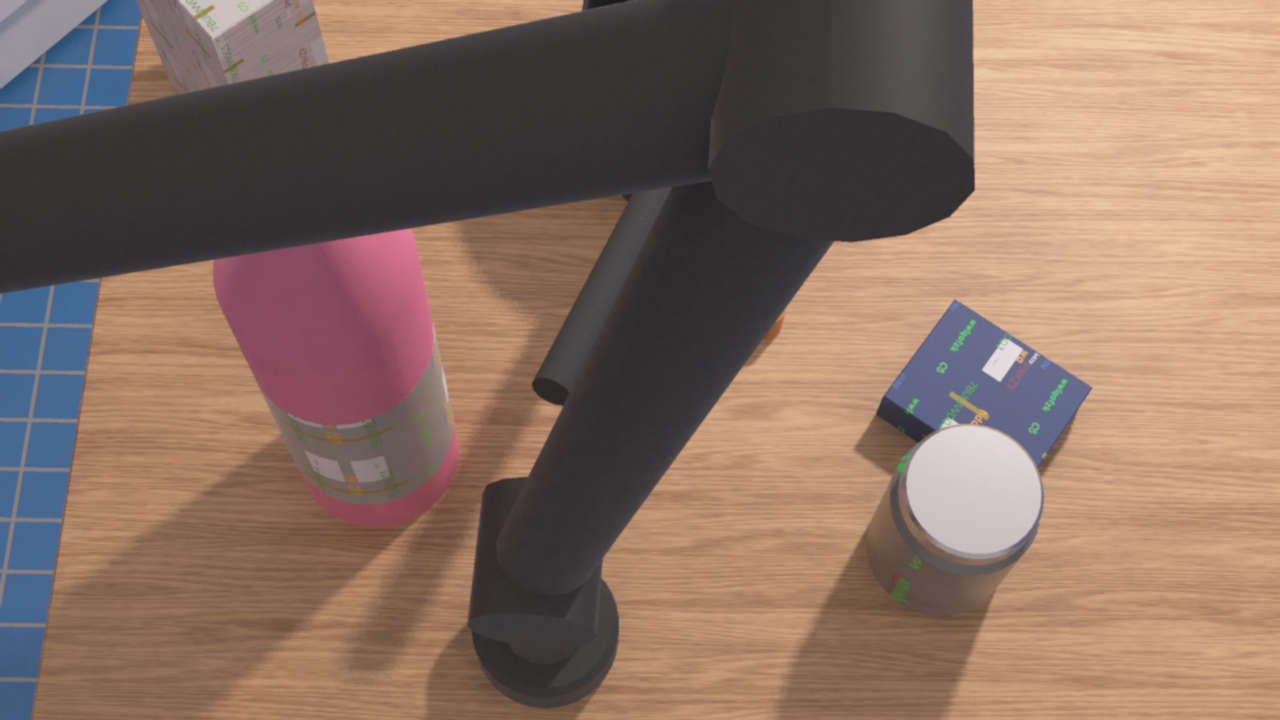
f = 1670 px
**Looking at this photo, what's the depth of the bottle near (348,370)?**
72.1 cm

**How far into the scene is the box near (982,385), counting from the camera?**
92.7 cm

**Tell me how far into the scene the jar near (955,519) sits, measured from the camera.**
81.5 cm

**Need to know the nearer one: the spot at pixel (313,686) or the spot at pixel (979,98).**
the spot at pixel (313,686)

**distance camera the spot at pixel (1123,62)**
104.8 cm

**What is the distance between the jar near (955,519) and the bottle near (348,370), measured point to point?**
30.5 cm

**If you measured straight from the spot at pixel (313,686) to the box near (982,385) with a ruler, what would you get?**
39.9 cm

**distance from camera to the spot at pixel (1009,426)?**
91.8 cm

